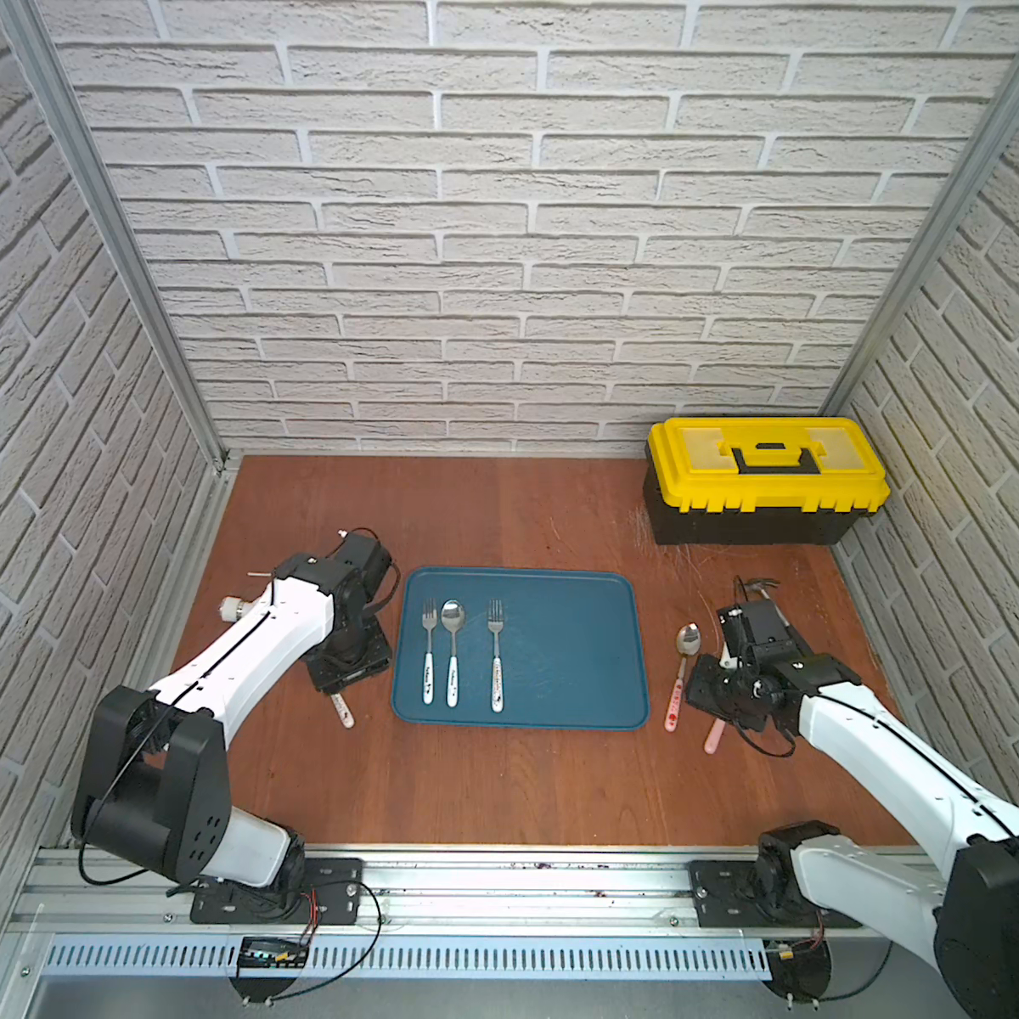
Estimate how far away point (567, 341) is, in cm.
106.8
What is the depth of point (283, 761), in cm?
86.5
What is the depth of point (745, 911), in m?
0.741
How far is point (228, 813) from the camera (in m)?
0.476
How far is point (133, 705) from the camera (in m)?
0.446
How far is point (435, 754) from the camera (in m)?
0.868
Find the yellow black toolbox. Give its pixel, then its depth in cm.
(712, 480), 97.2 cm
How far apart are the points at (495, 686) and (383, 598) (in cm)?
25.3
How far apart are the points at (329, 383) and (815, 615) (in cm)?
93.7
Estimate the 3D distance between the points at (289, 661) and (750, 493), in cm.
75.3
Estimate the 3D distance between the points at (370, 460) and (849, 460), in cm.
84.5
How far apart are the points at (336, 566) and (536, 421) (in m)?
0.671
